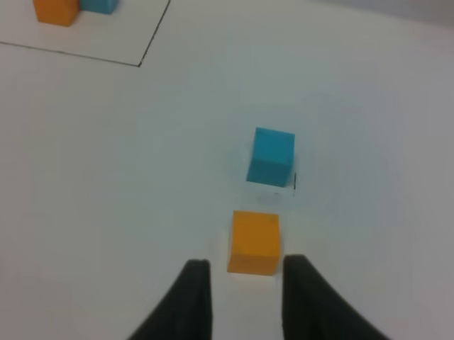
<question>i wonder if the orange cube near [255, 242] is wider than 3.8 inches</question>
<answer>no</answer>
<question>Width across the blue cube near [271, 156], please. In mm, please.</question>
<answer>around 41 millimeters</answer>
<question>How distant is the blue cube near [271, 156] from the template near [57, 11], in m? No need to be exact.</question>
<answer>around 0.34 meters</answer>
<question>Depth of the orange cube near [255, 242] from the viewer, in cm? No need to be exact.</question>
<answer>around 35 centimeters</answer>
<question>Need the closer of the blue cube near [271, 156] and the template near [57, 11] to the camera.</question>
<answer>the blue cube</answer>
